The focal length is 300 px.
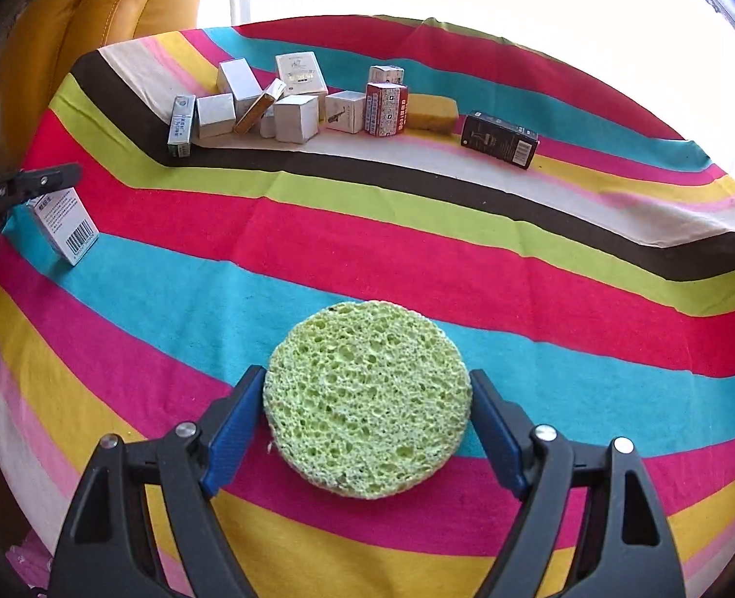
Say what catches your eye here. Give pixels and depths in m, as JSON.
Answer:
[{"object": "red-and-white box", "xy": [386, 108], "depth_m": 0.264}, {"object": "black box", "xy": [499, 139], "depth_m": 0.271}, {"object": "round green sponge", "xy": [368, 400], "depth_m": 0.097}, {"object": "yellow sponge", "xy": [431, 112], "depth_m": 0.290}]

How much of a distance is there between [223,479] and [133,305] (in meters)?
0.13

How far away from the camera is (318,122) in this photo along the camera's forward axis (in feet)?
0.98

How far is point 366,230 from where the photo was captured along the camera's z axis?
0.616 feet

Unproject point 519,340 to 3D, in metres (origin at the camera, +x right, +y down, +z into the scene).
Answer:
(0.081, 0.023, 0.144)

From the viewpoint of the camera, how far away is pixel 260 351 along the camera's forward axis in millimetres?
132

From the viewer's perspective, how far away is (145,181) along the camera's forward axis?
8.46 inches

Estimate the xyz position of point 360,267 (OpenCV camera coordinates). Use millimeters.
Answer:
(-4, -18, 169)

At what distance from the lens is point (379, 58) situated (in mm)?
294

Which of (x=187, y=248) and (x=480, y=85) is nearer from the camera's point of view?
(x=187, y=248)

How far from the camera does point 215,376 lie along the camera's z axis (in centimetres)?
12.1

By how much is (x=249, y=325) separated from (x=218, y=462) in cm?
8.2

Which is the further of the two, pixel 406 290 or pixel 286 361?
pixel 406 290

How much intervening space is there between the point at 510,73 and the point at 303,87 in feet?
0.87

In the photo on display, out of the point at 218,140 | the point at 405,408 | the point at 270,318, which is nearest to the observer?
the point at 405,408

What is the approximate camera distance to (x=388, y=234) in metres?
0.19

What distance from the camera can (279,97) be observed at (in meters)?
0.25

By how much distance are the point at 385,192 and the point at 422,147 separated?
0.11 m
